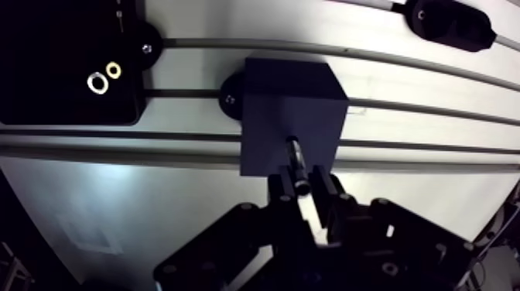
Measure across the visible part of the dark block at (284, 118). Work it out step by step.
Physical span: about 7.2 cm
Endpoints: (243, 116), (343, 122)
Span in the image = sqrt((343 - 243)^2 + (122 - 116)^2) = 100 px
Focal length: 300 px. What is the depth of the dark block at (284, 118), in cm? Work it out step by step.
Depth = focal length * physical span / span in the image = 300 * 7.2 / 100 = 21.6 cm
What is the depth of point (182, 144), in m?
0.310
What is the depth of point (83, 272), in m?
0.489
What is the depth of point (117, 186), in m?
0.334
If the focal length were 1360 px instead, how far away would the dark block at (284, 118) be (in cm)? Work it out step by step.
Depth = focal length * physical span / span in the image = 1360 * 7.2 / 100 = 97.9 cm
